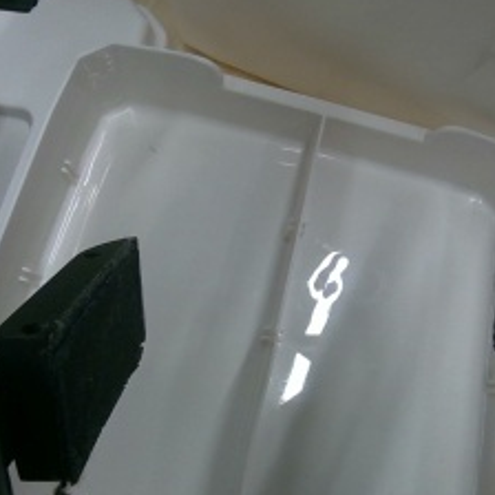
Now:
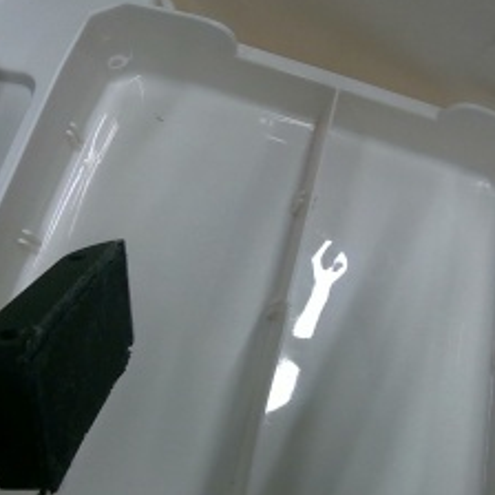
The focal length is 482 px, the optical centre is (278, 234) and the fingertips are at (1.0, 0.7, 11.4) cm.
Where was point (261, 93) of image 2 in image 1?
[250, 121]
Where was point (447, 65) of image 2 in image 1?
[432, 89]
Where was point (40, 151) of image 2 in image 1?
[36, 190]
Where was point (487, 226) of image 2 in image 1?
[479, 241]
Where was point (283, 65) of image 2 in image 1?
[270, 94]
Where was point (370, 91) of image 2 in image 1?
[356, 117]
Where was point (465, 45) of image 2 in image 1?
[447, 71]
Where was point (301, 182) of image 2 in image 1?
[292, 206]
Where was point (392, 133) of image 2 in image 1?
[381, 154]
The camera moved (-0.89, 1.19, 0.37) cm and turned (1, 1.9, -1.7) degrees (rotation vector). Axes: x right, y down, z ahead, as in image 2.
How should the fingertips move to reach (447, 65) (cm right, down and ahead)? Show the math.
In image 1: (432, 89)
Lens distortion: small
Corrected for the turn = (432, 89) rotated by (-1, -1.9, 1.7) degrees = (418, 104)
Shift in y = 104 - 65 = 39 px
Pixels from centre = 104 - 234 = -130 px
Depth = (focal length × move down - pixels from centre × move ahead) / shift = (482 × 1.19 - (-130) × 0.37) / 39 = (573.58 - (-48.1)) / 39 = 621.68 / 39 = 15.9 cm
Right of the camera = (x - centre x) × depth / focal length = (447 - 278) × 15.9 / 482 = 5.6 cm
Down from the camera = (y - centre y) × depth / focal length = (65 - 234) × 15.9 / 482 = -5.6 cm
From the fingertips = (right, down, depth) - fingertips = (5.6, -5.6, 15.9) - (1.0, 0.7, 11.4) = (4.6, -6.3, 4.5) cm
Would the fingertips close on that exact spot? no
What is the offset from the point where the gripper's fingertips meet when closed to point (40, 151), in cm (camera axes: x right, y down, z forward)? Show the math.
In image 1: (36, 190)
Lens distortion: small
Corrected for the turn = (36, 190) rotated by (-1, -1.9, 1.7) degrees = (17, 190)
Shift in y = 190 - 151 = 39 px
Pixels from centre = 190 - 234 = -44 px
Depth = (focal length × move down - pixels from centre × move ahead) / shift = (482 × 1.19 - (-44) × 0.37) / 39 = (573.58 - (-16.28)) / 39 = 589.86 / 39 = 15.1 cm
Right of the camera = (x - centre x) × depth / focal length = (40 - 278) × 15.1 / 482 = -7.5 cm
Down from the camera = (y - centre y) × depth / focal length = (151 - 234) × 15.1 / 482 = -2.6 cm
From the fingertips = (right, down, depth) - fingertips = (-7.5, -2.6, 15.1) - (1.0, 0.7, 11.4) = (-8.5, -3.3, 3.7) cm
Would the fingertips close on that exact spot? no
